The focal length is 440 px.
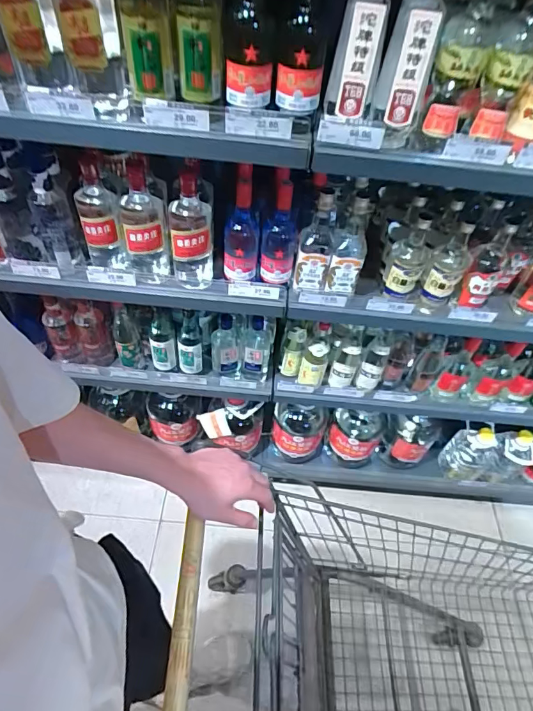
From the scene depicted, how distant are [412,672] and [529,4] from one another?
1179 mm

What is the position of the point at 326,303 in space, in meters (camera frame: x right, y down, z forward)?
(0.131, -0.113, 0.961)

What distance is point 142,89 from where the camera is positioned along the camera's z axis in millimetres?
675

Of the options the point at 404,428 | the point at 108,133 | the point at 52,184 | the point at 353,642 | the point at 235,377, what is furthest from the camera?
the point at 404,428

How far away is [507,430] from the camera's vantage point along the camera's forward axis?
1373mm

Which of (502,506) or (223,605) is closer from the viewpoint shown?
(223,605)

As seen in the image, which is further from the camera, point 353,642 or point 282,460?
point 282,460

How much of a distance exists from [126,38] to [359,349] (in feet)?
2.542

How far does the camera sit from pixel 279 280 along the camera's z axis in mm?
965

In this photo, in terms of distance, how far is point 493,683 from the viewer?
2.991ft

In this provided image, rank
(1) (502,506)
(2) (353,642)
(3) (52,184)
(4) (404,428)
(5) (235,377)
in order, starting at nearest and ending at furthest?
1. (3) (52,184)
2. (2) (353,642)
3. (5) (235,377)
4. (4) (404,428)
5. (1) (502,506)

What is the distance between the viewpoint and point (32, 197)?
2.746ft

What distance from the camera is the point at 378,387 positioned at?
1.213 m

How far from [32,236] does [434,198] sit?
0.830 meters

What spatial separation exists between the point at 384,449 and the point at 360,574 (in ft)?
1.764

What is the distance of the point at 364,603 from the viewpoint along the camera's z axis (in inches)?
39.93

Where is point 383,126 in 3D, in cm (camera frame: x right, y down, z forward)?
(17.8, -35.0, 67.8)

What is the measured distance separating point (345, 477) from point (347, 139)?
1115 mm

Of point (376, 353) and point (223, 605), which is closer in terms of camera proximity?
point (376, 353)

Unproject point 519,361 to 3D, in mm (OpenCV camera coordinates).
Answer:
(655, 16, 1147)

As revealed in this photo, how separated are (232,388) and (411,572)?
612 millimetres

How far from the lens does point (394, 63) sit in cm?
62.8

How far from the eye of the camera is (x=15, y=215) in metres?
0.868
